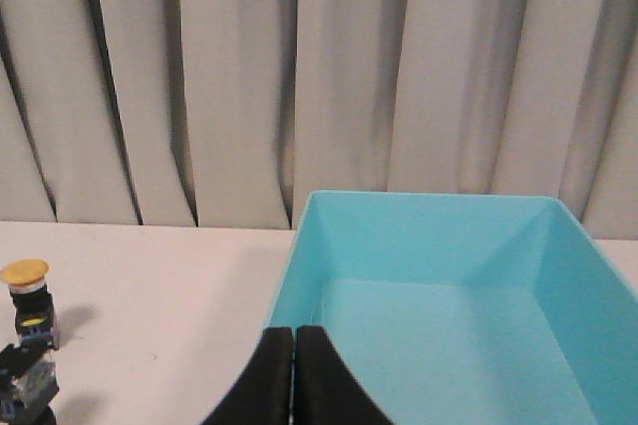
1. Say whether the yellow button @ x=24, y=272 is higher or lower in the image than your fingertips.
higher
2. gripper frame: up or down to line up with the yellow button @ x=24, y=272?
down
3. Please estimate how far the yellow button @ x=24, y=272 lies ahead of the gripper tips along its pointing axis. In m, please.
0.308 m
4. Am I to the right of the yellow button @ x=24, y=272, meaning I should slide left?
yes
